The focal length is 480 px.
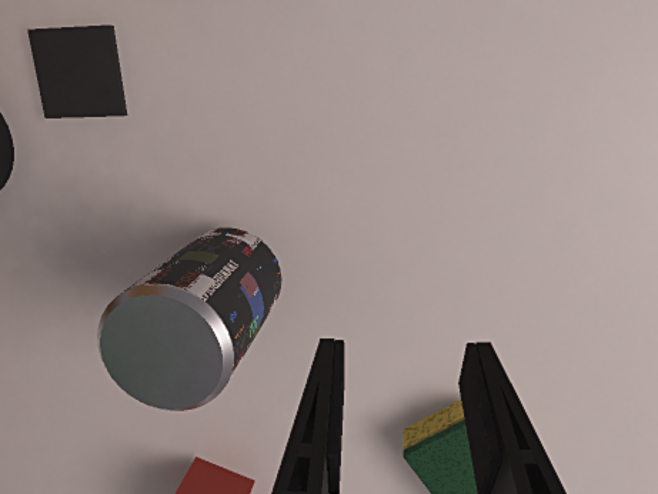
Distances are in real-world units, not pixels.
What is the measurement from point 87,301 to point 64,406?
4.03 inches

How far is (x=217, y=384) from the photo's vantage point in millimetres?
257

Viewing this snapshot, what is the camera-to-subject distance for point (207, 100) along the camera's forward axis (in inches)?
12.63

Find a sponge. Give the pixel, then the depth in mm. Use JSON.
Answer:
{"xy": [447, 467], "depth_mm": 349}

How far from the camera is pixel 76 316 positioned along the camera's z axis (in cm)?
39.1

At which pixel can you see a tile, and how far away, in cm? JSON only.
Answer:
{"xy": [77, 72], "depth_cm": 32.3}

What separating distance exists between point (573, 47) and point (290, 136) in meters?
0.18

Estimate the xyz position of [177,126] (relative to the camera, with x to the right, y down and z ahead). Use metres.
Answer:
(-0.103, -0.082, 0.330)

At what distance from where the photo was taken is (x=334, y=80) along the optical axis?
30.4cm

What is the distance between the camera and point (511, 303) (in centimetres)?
33.4

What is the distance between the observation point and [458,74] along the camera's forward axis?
29.1cm

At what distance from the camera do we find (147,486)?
43.6 centimetres

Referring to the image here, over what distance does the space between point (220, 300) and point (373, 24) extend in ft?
0.62

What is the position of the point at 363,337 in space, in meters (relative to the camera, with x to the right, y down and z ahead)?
(0.026, 0.067, 0.360)

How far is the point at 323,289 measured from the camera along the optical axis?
35.2 centimetres

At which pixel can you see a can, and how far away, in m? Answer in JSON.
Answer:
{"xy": [190, 320], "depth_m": 0.247}
